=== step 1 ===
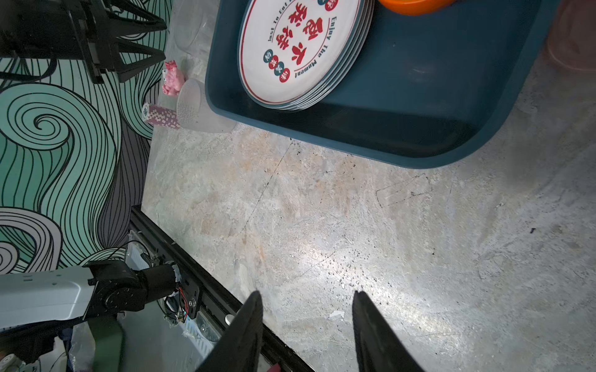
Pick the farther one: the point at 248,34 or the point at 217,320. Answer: point at 217,320
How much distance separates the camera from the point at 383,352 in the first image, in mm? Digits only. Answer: 67
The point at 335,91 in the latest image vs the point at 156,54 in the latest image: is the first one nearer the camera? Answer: Yes.
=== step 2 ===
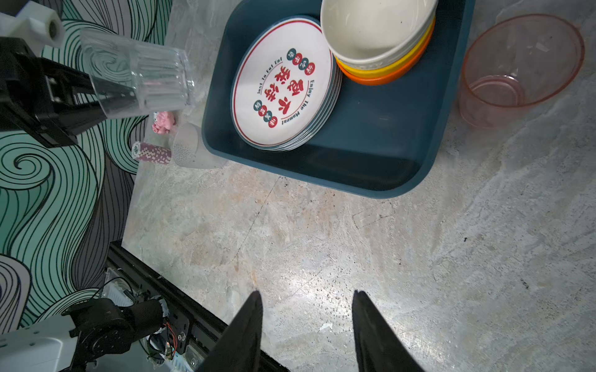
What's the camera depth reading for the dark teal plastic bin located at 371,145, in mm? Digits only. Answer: 291
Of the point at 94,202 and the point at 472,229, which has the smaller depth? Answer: point at 472,229
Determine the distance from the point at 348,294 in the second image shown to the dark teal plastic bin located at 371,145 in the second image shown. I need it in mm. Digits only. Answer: 196
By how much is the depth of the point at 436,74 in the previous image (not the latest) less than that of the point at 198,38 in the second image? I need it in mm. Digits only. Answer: 312
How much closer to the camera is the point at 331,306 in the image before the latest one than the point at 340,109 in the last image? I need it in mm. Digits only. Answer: 51
